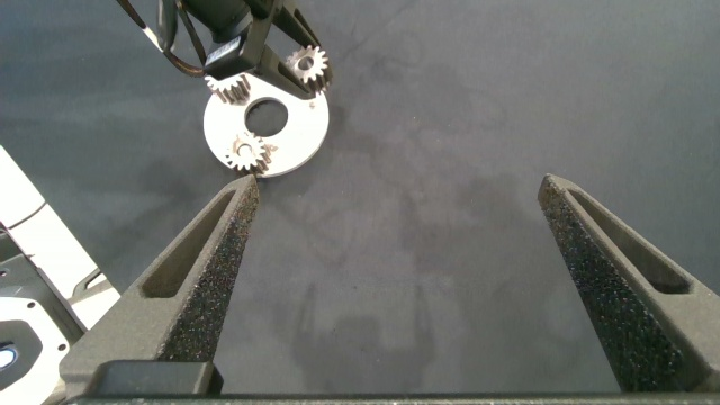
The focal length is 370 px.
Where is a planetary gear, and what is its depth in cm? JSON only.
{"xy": [249, 151], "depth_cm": 38.5}
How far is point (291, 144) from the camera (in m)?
0.40
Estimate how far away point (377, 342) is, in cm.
34.7
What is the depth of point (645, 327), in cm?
7.5
